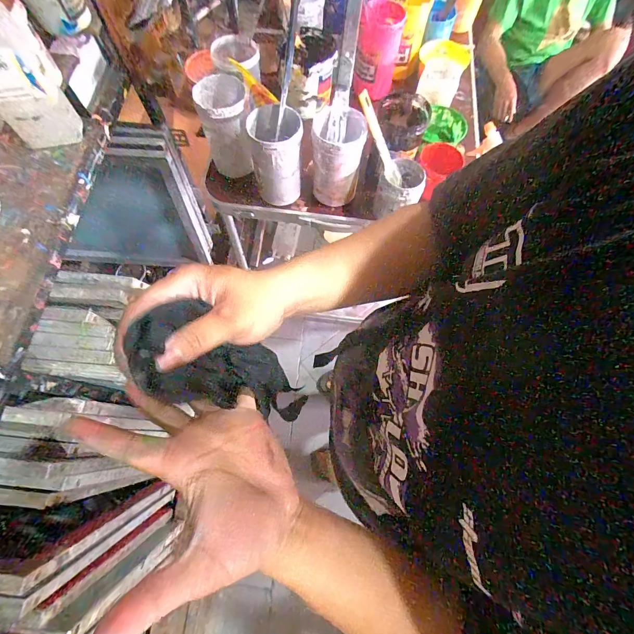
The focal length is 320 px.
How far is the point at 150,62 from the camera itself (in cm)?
69.0

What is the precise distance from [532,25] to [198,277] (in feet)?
6.705

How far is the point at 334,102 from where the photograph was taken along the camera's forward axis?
56.3cm

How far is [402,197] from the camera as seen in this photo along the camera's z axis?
0.587 m

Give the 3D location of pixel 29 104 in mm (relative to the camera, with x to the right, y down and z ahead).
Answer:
(-473, -350, 533)

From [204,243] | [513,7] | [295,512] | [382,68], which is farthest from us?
[513,7]

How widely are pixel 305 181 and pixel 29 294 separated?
0.544 metres

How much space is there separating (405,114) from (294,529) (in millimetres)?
679

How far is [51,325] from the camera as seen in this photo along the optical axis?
2.012 feet

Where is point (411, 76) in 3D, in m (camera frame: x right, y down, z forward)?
(0.231, -0.585, 0.789)

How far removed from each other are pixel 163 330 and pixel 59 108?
24.55 inches

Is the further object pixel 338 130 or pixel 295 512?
pixel 338 130

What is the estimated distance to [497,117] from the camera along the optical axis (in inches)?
55.61

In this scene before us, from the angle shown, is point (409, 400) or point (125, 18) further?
point (125, 18)

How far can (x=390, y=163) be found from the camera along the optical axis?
23.36 inches

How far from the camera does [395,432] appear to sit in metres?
0.228

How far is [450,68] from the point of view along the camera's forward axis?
0.739 meters

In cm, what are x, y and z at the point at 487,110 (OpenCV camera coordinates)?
(71.1, -86.0, 134.8)

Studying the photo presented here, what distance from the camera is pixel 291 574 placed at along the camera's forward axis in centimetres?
20.5

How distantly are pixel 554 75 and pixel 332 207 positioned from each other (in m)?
1.192

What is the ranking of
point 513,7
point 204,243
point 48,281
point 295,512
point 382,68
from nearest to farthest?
point 295,512, point 48,281, point 382,68, point 204,243, point 513,7

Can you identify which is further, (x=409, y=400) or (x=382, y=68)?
(x=382, y=68)

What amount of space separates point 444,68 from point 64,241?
871 mm
